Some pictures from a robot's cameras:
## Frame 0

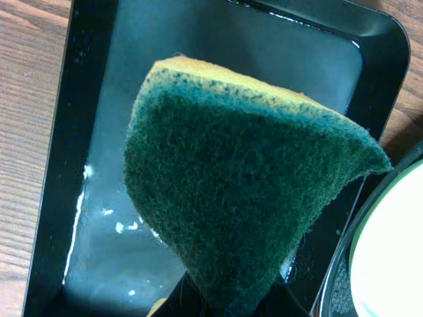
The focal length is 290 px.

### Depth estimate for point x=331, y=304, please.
Looking through the camera, point x=331, y=304 is about 23.4 cm away.

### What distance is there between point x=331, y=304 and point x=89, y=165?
The vector from point x=331, y=304 to point x=89, y=165 has a length of 22.4 cm.

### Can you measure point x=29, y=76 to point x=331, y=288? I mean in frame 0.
The actual distance between point x=29, y=76 and point x=331, y=288 is close to 27.6 cm.

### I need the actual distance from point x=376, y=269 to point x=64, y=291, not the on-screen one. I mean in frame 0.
A straight line from point x=376, y=269 to point x=64, y=291 would be 25.3 cm long.

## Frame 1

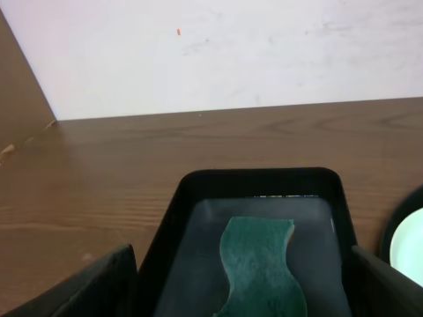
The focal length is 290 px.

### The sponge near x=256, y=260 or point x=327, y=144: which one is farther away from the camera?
Between the sponge near x=256, y=260 and point x=327, y=144, the more distant from the lens is point x=327, y=144.

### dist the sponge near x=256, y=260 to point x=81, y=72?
The segment joining the sponge near x=256, y=260 and point x=81, y=72 has a length of 57.7 cm.

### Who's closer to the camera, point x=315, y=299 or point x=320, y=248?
Comparing point x=315, y=299 and point x=320, y=248, the smaller distance from the camera belongs to point x=315, y=299.

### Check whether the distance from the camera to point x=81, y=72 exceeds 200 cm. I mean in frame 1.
No

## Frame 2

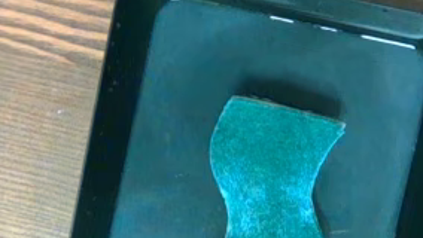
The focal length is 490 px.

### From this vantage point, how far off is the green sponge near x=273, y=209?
The green sponge near x=273, y=209 sits 26.2 cm from the camera.

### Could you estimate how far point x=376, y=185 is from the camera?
The image puts point x=376, y=185 at a depth of 27.7 cm.

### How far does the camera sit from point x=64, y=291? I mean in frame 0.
Seen from the camera, point x=64, y=291 lies at a depth of 23.2 cm.

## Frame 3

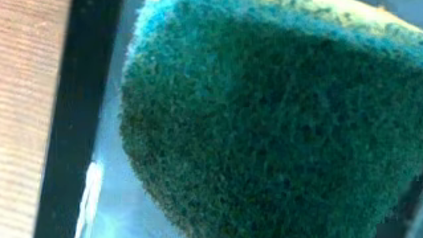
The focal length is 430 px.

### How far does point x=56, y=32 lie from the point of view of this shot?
Point x=56, y=32 sits 25.9 cm from the camera.

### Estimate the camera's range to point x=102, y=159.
Point x=102, y=159 is at a depth of 26.8 cm.

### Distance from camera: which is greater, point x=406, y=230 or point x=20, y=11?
Of the two, point x=406, y=230 and point x=20, y=11, the farther is point x=20, y=11.

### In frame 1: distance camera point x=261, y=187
The camera depth at point x=261, y=187 is 35.5 cm.

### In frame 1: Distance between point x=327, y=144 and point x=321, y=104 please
The distance from point x=327, y=144 to point x=321, y=104 is 16.1 cm.

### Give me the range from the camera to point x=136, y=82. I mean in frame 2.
Point x=136, y=82 lies at roughly 30.2 cm from the camera.

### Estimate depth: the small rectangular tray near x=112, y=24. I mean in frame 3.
The small rectangular tray near x=112, y=24 lies at roughly 24.2 cm from the camera.

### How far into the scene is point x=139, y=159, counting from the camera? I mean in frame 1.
The estimated depth of point x=139, y=159 from the camera is 50.4 cm.

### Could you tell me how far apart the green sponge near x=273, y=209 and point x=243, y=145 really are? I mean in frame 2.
Straight-line distance, the green sponge near x=273, y=209 to point x=243, y=145: 3.9 cm.

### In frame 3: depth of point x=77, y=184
Relative to the camera, point x=77, y=184 sits at a depth of 26.2 cm.

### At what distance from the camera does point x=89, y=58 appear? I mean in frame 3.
The distance from the camera to point x=89, y=58 is 23.3 cm.

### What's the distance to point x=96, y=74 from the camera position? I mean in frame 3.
Seen from the camera, point x=96, y=74 lies at a depth of 24.3 cm.

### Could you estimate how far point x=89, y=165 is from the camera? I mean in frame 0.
The camera depth at point x=89, y=165 is 21.0 cm.

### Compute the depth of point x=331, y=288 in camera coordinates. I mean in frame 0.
The image puts point x=331, y=288 at a depth of 22.9 cm.

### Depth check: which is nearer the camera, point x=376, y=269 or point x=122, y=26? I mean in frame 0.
Between point x=376, y=269 and point x=122, y=26, the one closer to the camera is point x=122, y=26.

